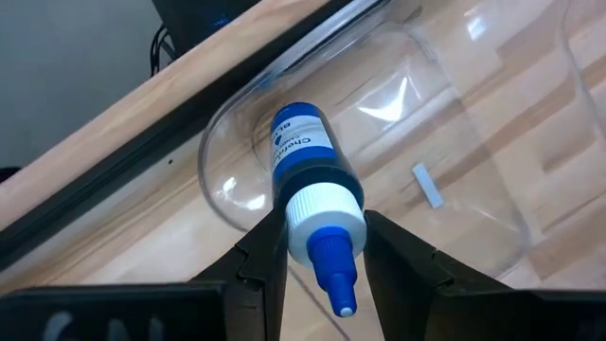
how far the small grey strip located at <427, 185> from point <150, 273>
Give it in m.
It comes to 0.226 m.
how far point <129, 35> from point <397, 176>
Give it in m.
It comes to 0.971 m.
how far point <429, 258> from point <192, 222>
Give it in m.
It comes to 0.194 m.
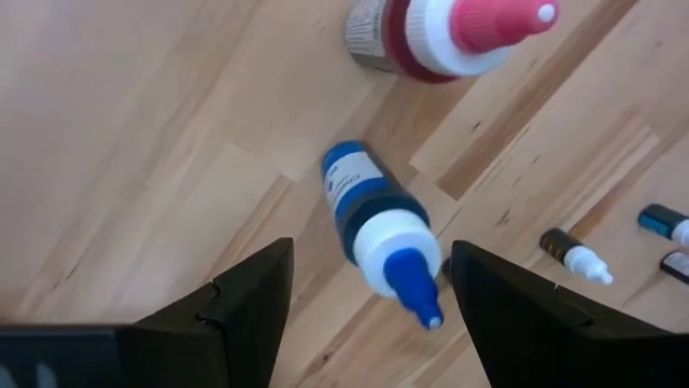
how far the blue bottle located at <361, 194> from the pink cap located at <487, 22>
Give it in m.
It comes to 0.071 m.
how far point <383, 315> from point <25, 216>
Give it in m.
It comes to 0.221 m.
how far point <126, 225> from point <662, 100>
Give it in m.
It comes to 0.333 m.
